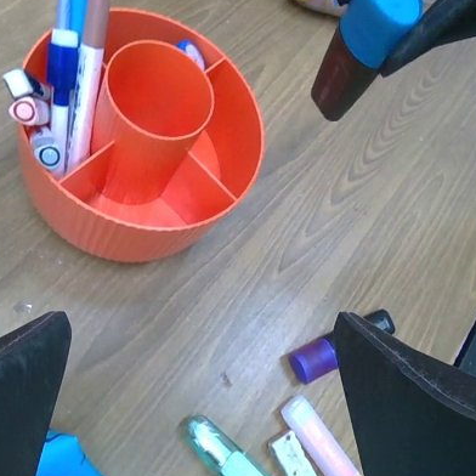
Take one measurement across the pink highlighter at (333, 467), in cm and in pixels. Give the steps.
Real span ≈ 2.2 cm
Endpoints: (324, 474), (348, 457)
Apparent span = √((348 − 324)² + (474 − 457)²) = 29 px
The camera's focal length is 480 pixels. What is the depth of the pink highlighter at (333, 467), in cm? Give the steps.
Distance from the camera = focal length × real span ÷ apparent span = 480 × 2.2 ÷ 29 = 36.4 cm
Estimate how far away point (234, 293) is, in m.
0.378
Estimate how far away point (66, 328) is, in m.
0.151
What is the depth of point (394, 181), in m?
0.476
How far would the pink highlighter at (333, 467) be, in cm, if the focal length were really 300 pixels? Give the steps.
Distance from the camera = focal length × real span ÷ apparent span = 300 × 2.2 ÷ 29 = 22.8 cm
